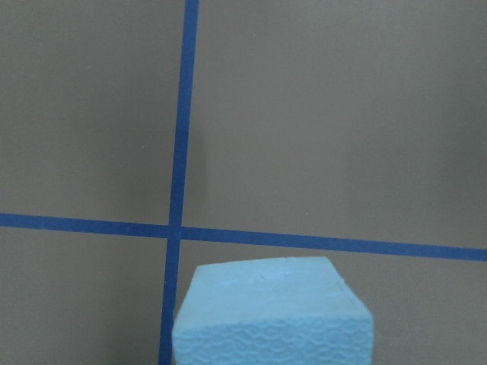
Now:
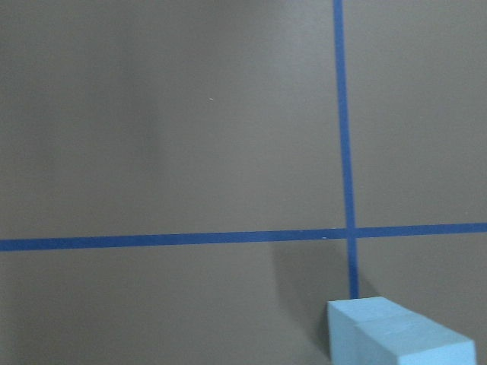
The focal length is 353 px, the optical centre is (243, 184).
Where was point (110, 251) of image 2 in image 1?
[388, 259]
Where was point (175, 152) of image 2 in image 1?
[470, 154]
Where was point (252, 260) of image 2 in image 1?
out of view
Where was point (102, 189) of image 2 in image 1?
[387, 189]
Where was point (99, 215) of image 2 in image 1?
[381, 218]
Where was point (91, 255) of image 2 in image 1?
[367, 262]
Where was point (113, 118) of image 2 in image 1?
[409, 109]
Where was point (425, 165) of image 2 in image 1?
out of view
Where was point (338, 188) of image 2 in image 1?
out of view
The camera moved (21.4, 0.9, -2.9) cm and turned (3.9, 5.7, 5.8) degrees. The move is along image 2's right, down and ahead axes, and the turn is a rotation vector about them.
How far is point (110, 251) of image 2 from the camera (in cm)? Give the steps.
In image 1: (388, 259)
Lens distortion: small
With the camera's turn undone = (388, 259) rotated by (-3.9, -5.7, -5.8) degrees = (358, 268)
Shift in x = 358 − 110 = 248 px
Pixels from centre = 358 − 243 = 115 px
Depth = (focal length × move right − pixels from centre × move ahead) / shift = (353 × 21.4 − 115 × (-2.9)) / 248 = (7554.2 − (-333.5)) / 248 = 7887.7 / 248 = 31.8 cm
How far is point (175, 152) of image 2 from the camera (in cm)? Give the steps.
In image 1: (470, 154)
Lens distortion: small
With the camera's turn undone = (470, 154) rotated by (-3.9, -5.7, -5.8) degrees = (420, 159)
Shift in x = 420 − 175 = 245 px
Pixels from centre = 420 − 243 = 177 px
Depth = (focal length × move right − pixels from centre × move ahead) / shift = (353 × 21.4 − 177 × (-2.9)) / 245 = (7554.2 − (-513.3)) / 245 = 8067.5 / 245 = 32.9 cm
